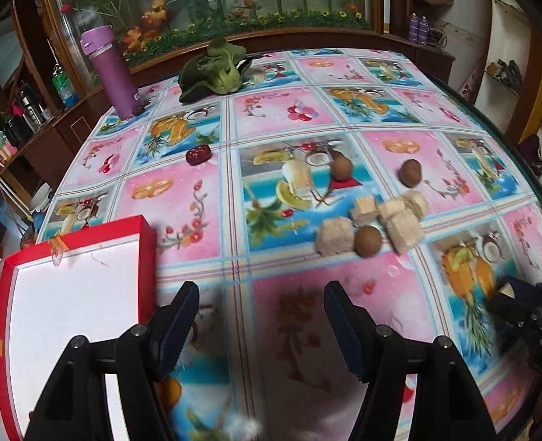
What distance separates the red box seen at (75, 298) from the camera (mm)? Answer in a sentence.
The z-distance from the camera to the red box seen at (75, 298) is 142 millimeters.
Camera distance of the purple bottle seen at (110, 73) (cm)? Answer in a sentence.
The distance from the camera to the purple bottle seen at (110, 73) is 27.3 centimeters.
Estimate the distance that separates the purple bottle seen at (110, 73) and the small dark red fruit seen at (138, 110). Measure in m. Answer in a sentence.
The segment joining the purple bottle seen at (110, 73) and the small dark red fruit seen at (138, 110) has a length of 0.104 meters.
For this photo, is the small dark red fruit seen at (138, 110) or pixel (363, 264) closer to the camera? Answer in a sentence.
Checking the small dark red fruit seen at (138, 110) against pixel (363, 264), the one with less depth is pixel (363, 264).
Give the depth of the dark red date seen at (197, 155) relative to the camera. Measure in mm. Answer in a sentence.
From the viewpoint of this photo, the dark red date seen at (197, 155) is 221 millimeters away.
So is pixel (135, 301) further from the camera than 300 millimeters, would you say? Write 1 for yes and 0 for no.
0
